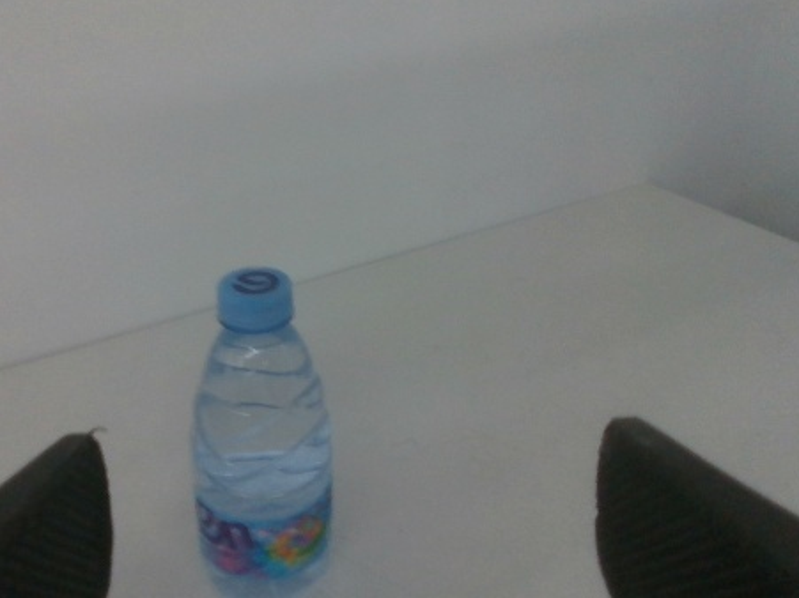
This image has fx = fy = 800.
sideways alignment to the bottle (metres; count right as positive): -0.030
the bottle depth estimate (metres): 0.332
